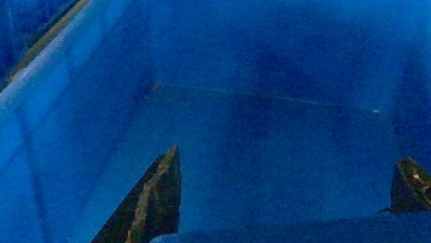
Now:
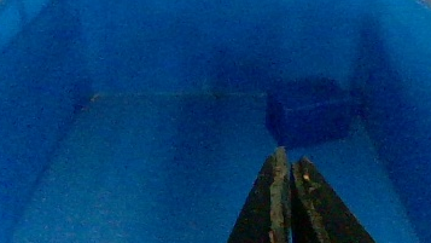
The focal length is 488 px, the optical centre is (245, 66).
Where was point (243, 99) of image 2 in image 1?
[289, 104]
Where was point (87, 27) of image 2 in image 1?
[155, 25]
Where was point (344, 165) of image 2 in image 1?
[373, 183]
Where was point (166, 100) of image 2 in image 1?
[219, 97]
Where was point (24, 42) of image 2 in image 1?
[103, 49]
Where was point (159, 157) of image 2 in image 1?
[208, 153]
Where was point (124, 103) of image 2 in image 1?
[182, 95]
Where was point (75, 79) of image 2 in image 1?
[141, 71]
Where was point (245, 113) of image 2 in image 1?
[289, 118]
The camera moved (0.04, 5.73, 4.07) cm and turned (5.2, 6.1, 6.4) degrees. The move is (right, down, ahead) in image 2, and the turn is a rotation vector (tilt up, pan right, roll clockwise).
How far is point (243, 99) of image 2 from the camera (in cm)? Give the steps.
Match in image 1: (289, 104)
Lens distortion: small
With the camera's turn undone = (289, 104) rotated by (-5.2, -6.1, -6.4) degrees = (244, 146)
Disparity in y = 146 - 99 = 47 px
Pixels from centre = 146 - 66 = 80 px
Depth = (focal length * move down - pixels from centre * move ahead) / disparity = (488 * 5.73 - 80 * 4.07) / 47 = (2796.24 - 325.6) / 47 = 2470.64 / 47 = 52.6 cm
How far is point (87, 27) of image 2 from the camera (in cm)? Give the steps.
Match in image 1: (155, 25)
Lens distortion: small
With the camera's turn undone = (155, 25) rotated by (-5.2, -6.1, -6.4) degrees = (99, 82)
Disparity in y = 82 - 27 = 55 px
Pixels from centre = 82 - 66 = 16 px
Depth = (focal length * move down - pixels from centre * move ahead) / disparity = (488 * 5.73 - 16 * 4.07) / 55 = (2796.24 - 65.12) / 55 = 2731.12 / 55 = 49.7 cm
